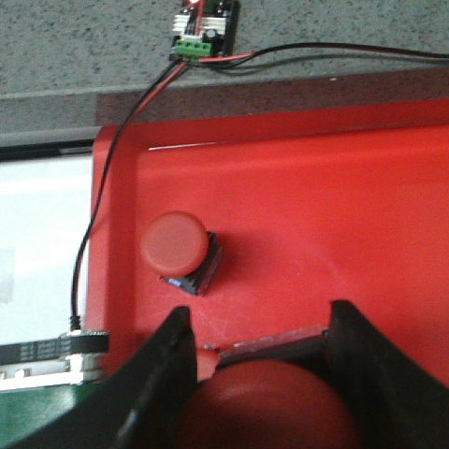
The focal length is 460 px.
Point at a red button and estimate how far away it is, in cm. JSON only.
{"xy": [174, 245], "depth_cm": 25.9}
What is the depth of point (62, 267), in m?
0.334
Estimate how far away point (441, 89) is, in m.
0.303
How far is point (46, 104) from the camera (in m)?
0.283
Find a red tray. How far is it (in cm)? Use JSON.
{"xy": [413, 210], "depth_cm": 34.0}
